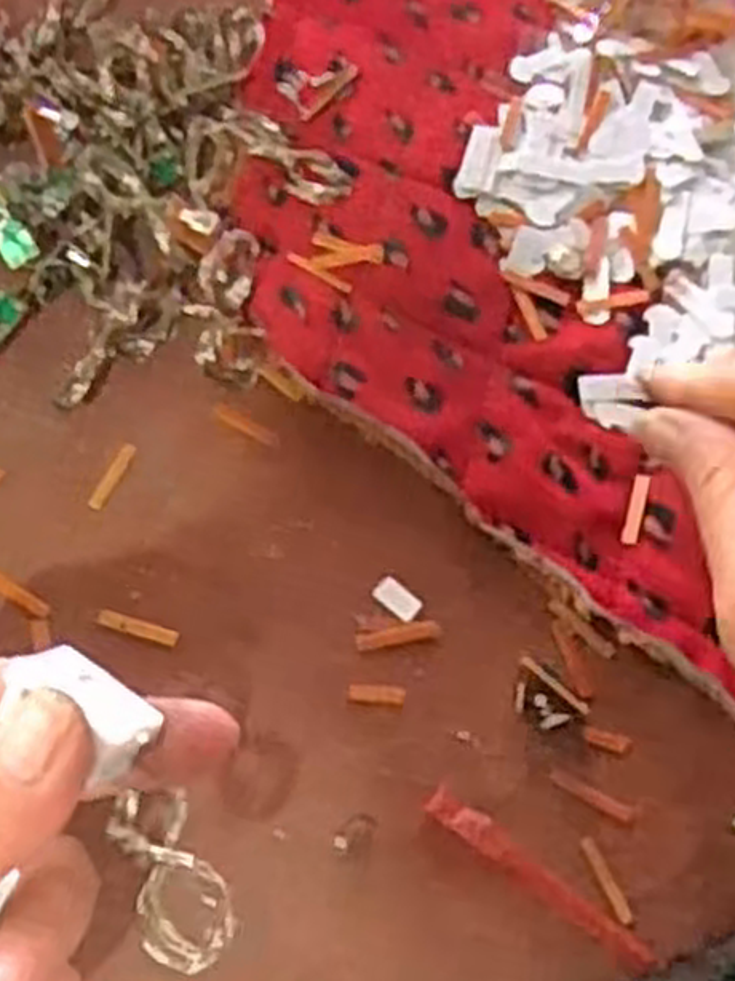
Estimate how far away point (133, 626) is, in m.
0.324
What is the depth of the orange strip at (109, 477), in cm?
34.2
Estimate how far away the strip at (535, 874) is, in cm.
30.0
